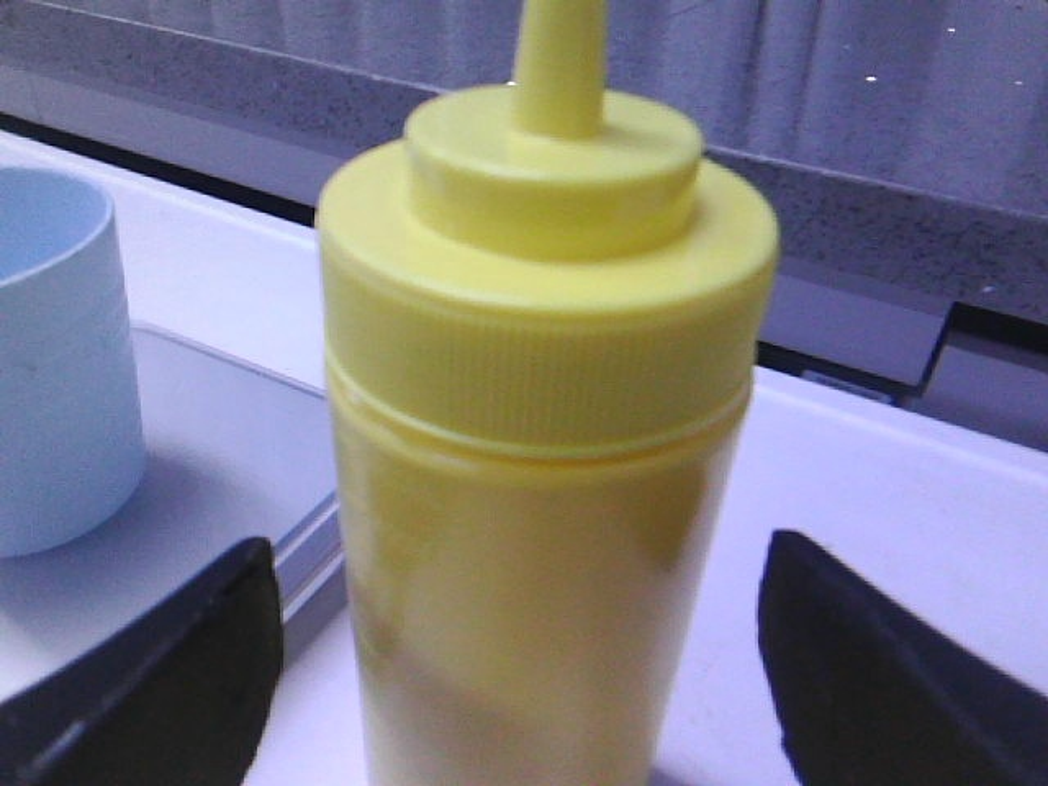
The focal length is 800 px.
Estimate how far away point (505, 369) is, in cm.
9.3
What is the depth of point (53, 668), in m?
0.189
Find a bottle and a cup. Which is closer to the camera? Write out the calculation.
Bottle: at (547, 279), depth ≈ 9.3 cm
Cup: at (71, 416), depth ≈ 19.8 cm
Compare the depths: 9.3 < 19.8
Closer: bottle
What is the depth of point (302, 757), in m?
0.210
